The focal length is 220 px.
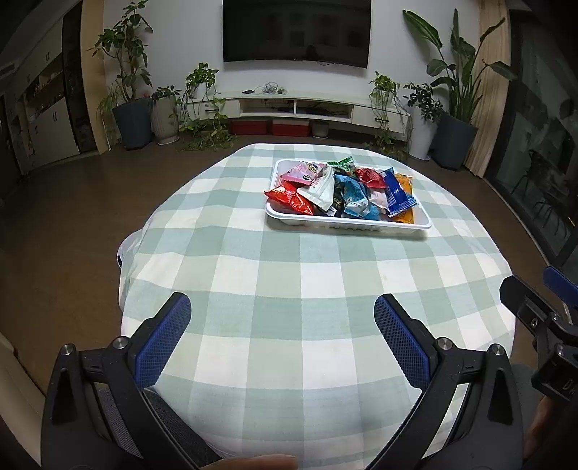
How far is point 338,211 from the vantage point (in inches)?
13.49

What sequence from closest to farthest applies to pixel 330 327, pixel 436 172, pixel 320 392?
pixel 320 392 < pixel 330 327 < pixel 436 172

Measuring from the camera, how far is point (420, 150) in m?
1.77

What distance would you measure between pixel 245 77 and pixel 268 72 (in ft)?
0.76

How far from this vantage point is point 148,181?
1458mm

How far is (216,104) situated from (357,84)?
1352mm

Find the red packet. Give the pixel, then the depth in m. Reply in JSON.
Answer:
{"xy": [290, 199], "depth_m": 0.332}

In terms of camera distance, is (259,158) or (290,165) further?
(259,158)

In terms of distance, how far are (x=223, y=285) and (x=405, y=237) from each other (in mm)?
291

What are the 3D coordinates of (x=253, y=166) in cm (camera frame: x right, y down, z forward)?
(-6.6, -14.7, 49.2)

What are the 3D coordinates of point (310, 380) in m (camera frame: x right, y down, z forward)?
(0.027, 0.143, 0.176)

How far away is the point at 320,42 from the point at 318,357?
227.8cm

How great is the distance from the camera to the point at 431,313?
0.22m

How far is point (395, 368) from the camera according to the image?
0.584ft

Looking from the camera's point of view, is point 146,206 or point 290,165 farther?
point 146,206

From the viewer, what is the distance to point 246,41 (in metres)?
1.50

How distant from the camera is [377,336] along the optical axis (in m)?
0.21

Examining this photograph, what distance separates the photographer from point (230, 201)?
0.39 meters
